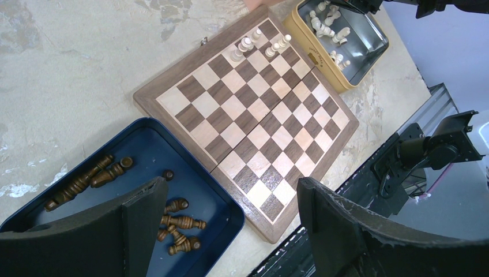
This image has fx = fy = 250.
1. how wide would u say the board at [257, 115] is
28.2cm
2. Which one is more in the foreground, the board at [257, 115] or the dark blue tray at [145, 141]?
the dark blue tray
